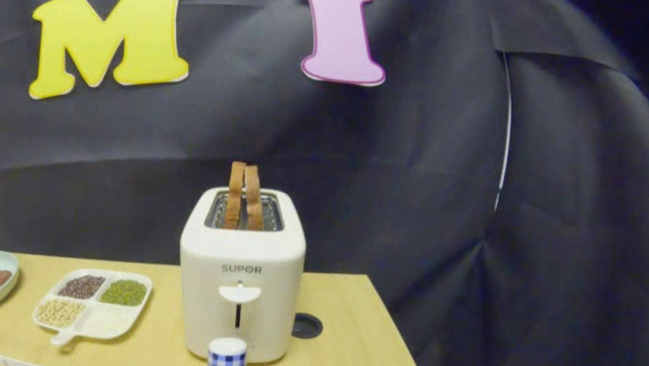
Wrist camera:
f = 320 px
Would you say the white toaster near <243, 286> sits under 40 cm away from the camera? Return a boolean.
True
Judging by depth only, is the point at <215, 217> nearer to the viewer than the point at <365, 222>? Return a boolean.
True
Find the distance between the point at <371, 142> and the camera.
62.7 cm.
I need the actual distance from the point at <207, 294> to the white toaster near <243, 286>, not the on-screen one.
3.6 cm.
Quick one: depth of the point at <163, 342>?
29.1 cm.
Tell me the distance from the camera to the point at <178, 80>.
51.4 cm.
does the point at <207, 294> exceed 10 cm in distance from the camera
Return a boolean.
True
